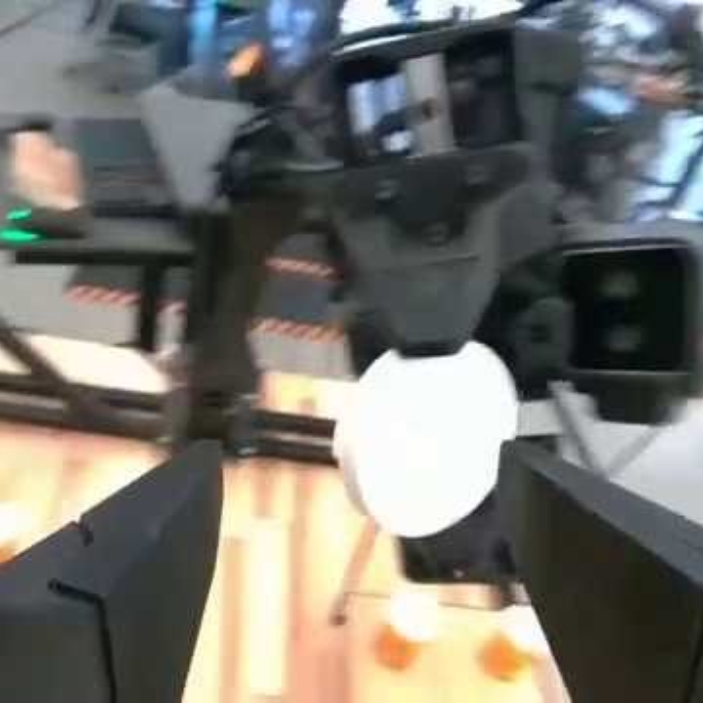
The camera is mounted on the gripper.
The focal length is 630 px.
1. Work out how far left or right the white cap at (426, 422) is from the claw. (Unit: metres) Use a full sentence.
The lateral offset of the white cap at (426, 422) from the gripper fingertips is 0.014m right.
2. How far is it, along the gripper's heading, from the fingertips to the white cap at (426, 422)? (Unit: metres) Use a full sentence.
In the gripper's forward direction, the gap from the tips to the white cap at (426, 422) measures 0.021m.
